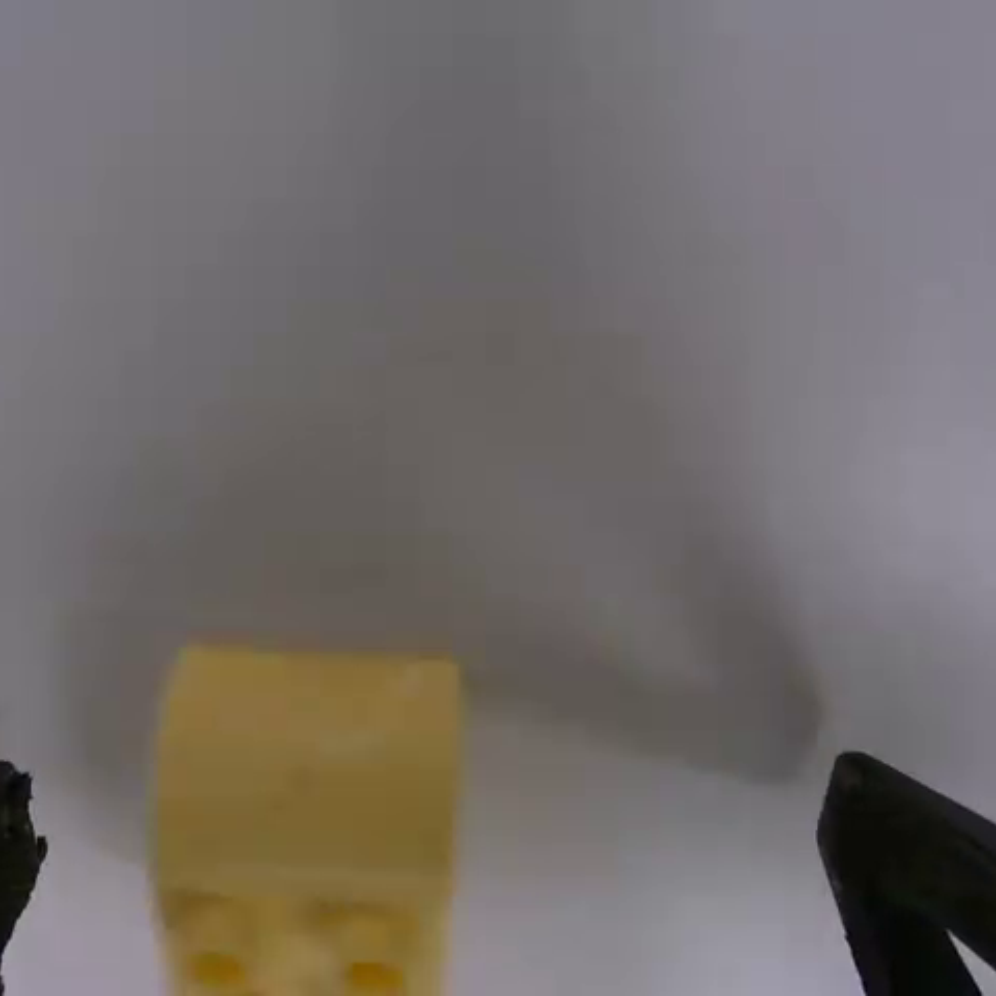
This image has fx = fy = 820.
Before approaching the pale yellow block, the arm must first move 1.3 centimetres to the left and 1.2 centimetres up.
